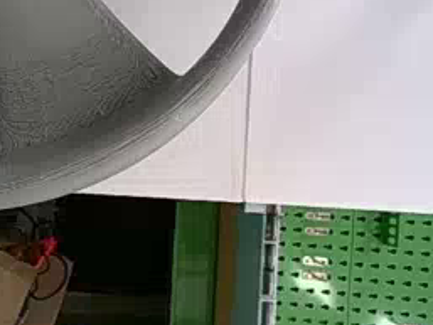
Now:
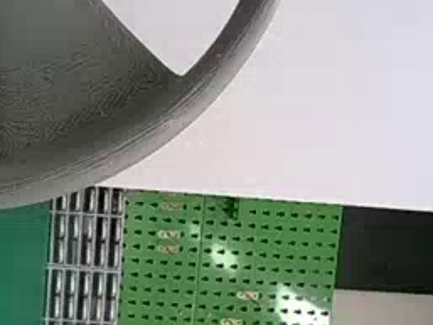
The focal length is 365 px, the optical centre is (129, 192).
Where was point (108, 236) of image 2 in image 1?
[263, 263]
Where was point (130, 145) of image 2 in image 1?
moved
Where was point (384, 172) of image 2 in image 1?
out of view
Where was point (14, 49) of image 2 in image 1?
moved
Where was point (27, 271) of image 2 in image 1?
hidden
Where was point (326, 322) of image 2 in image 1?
out of view
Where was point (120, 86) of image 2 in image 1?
moved
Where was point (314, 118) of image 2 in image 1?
out of view
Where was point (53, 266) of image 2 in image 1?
hidden
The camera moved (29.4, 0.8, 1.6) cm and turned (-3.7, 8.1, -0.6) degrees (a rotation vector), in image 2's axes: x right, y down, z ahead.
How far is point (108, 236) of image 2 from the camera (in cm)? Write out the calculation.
Match in image 1: (263, 263)
Lens distortion: small
Corrected for the turn = (263, 263) rotated by (3.7, -8.1, 0.6) degrees = (205, 238)
Disparity in x = 205 - 108 = 97 px
Pixels from centre = 205 - 129 = 76 px
Depth = (focal length * move right - pixels from centre * move ahead) / disparity = (365 * 29.4 - 76 * 1.6) / 97 = (10731 - 121.6) / 97 = 10609.4 / 97 = 109.4 cm
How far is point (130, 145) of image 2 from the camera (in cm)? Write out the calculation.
Match in image 1: it moved, so can't triangulate
Depth by eye ~ 12.6 cm
